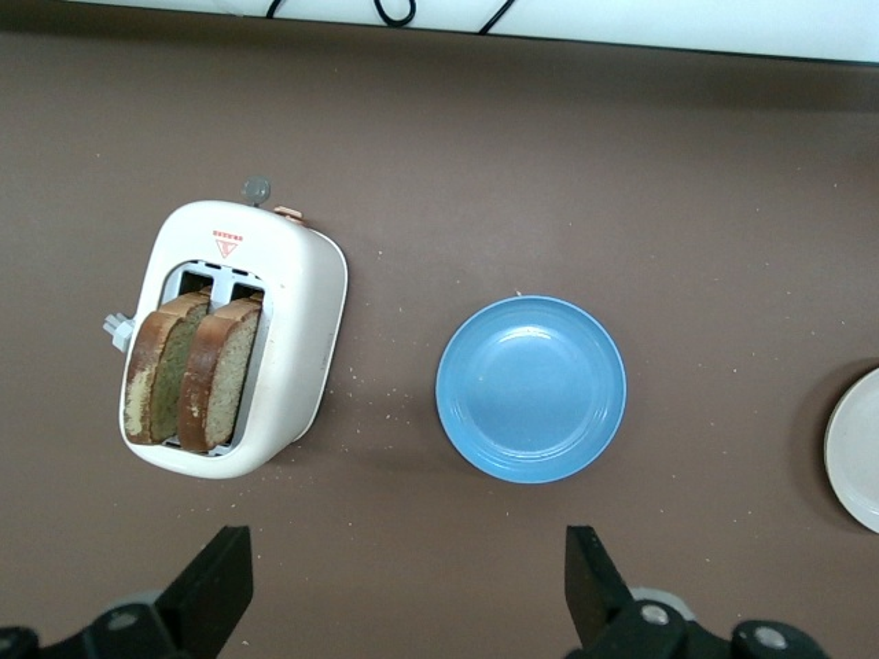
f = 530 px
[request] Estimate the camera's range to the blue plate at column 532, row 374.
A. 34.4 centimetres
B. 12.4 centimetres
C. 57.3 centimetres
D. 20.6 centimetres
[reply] C
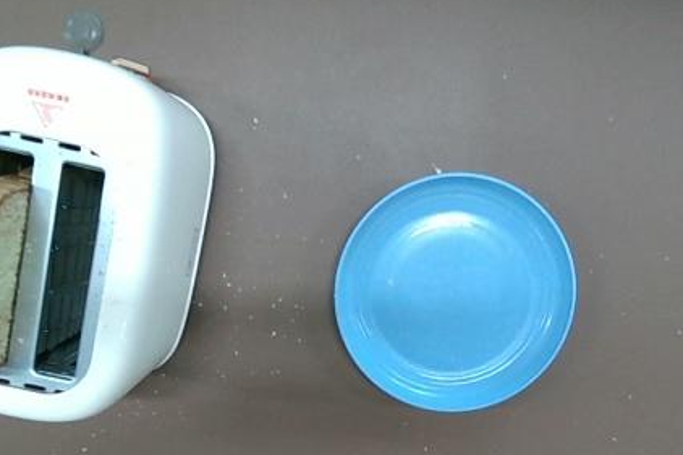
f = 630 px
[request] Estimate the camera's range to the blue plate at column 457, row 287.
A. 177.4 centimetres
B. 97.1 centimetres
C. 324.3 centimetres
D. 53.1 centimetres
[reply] D
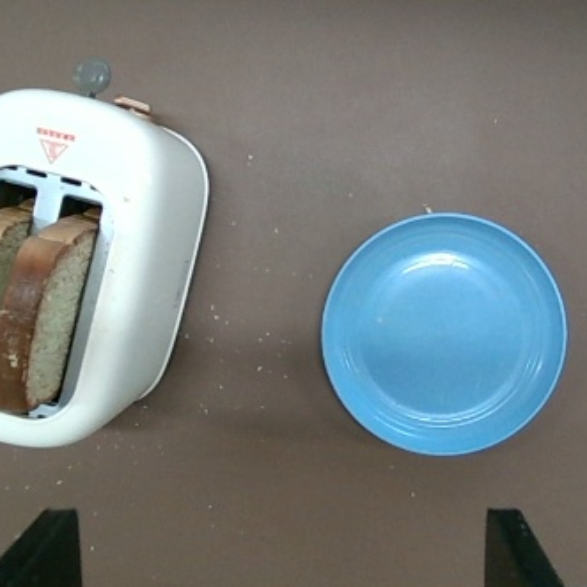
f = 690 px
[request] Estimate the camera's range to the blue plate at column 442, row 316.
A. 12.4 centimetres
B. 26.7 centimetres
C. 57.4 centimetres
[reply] C
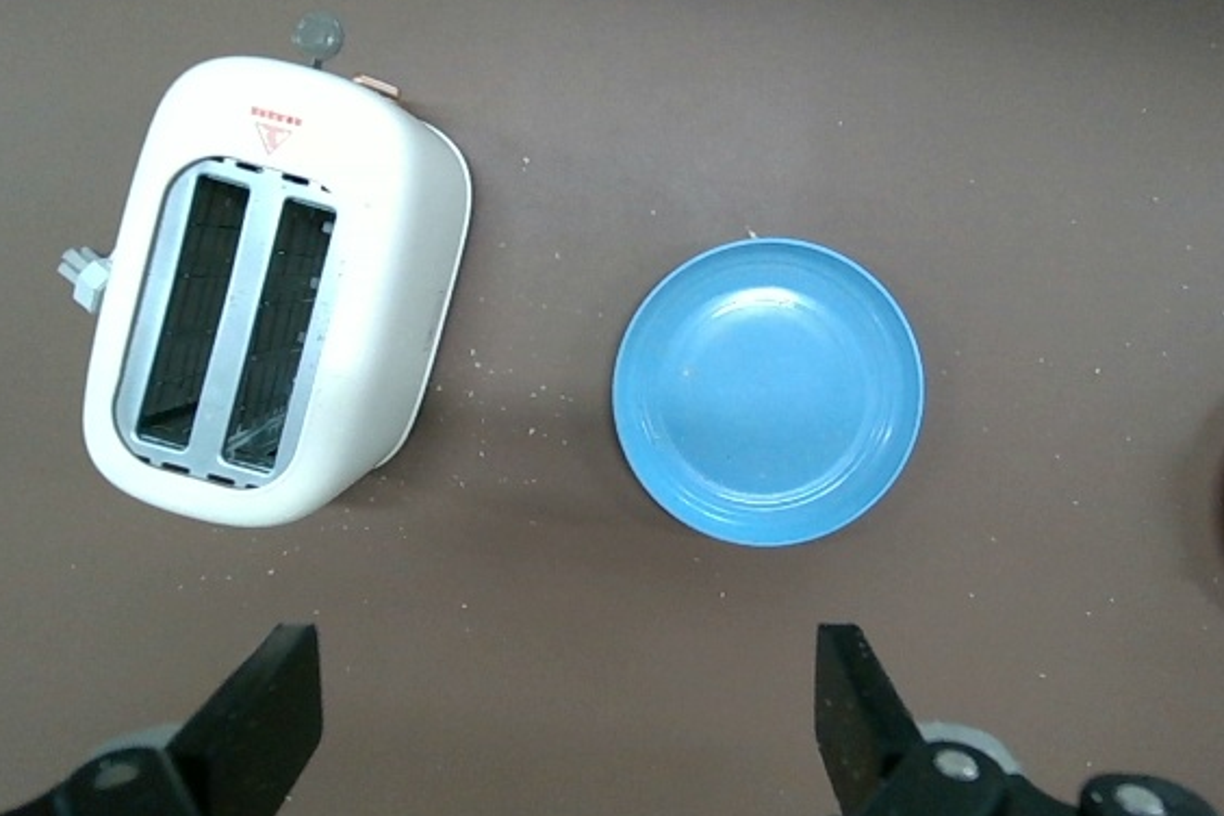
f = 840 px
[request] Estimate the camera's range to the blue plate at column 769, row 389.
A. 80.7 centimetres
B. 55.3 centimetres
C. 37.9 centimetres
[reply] B
